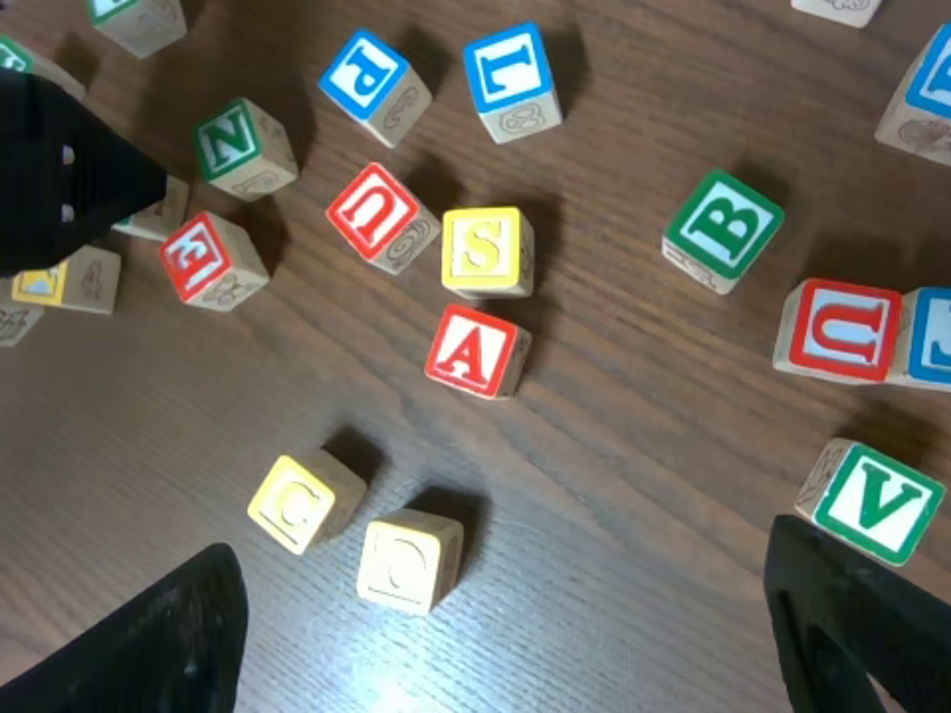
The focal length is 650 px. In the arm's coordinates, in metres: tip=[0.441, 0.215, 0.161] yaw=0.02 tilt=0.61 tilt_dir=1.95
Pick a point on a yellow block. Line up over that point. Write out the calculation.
Yellow block: at (411, 553)
Going straight down, the gripper lands at: (589, 498)
Offset right in the image ≈ -0.063 m
Offset up in the image ≈ -0.019 m
Image right, in the arm's axes = (cos(yaw), sin(yaw)) = (cos(0.02), sin(0.02)) = (1.000, 0.020)
Image up, in the arm's axes = (-sin(yaw), cos(yaw)) = (-0.020, 1.000)
Move = offset right × image right + offset up × image up = -0.063 × (1.000, 0.020) + (-0.019) × (-0.020, 1.000) = (-0.063, -0.020) m
Target = tip + move = (0.441, 0.215) + (-0.063, -0.020) = (0.378, 0.195) m
Length of the move = √((-0.063)² + (-0.020)²) = 0.066 m
Already lined up (within 0.02 m)? 0.066 ≥ 0.02, so no
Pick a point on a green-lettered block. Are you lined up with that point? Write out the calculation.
Green-lettered block: at (724, 226)
Going straight down, the gripper lands at: (589, 498)
Offset right in the image ≈ 0.051 m
Offset up in the image ≈ 0.096 m
Image right, in the arm's axes = (cos(yaw), sin(yaw)) = (cos(0.02), sin(0.02)) = (1.000, 0.020)
Image up, in the arm's axes = (-sin(yaw), cos(yaw)) = (-0.020, 1.000)
Move = offset right × image right + offset up × image up = 0.051 × (1.000, 0.020) + 0.096 × (-0.020, 1.000) = (0.049, 0.097) m
Target = tip + move = (0.441, 0.215) + (0.049, 0.097) = (0.490, 0.312) m
Length of the move = √(0.049² + 0.097²) = 0.109 m
Lined up (within 0.02 m)? 0.109 ≥ 0.02, so no
